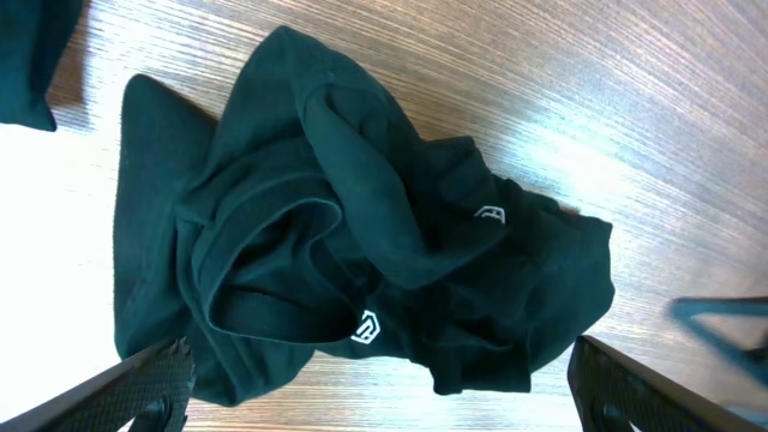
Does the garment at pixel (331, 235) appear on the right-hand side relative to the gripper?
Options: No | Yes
No
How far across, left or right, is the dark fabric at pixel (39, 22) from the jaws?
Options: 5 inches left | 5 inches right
5 inches left
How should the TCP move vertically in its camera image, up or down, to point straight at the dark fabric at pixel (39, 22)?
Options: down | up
up
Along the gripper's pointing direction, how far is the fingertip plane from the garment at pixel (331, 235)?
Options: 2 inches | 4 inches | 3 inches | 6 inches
4 inches
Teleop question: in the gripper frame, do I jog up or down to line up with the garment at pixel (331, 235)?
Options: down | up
down
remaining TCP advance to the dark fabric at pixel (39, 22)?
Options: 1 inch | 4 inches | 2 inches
4 inches
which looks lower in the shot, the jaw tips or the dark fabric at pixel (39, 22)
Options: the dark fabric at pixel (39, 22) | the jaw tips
the jaw tips
